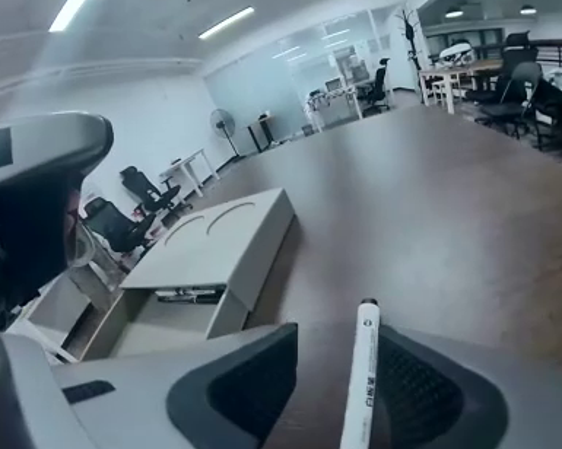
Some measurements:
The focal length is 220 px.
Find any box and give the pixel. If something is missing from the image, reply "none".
column 156, row 311
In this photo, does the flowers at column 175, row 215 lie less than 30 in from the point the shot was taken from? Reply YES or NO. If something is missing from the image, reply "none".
none
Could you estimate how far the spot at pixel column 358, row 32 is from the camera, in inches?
135.4
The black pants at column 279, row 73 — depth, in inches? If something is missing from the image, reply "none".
none
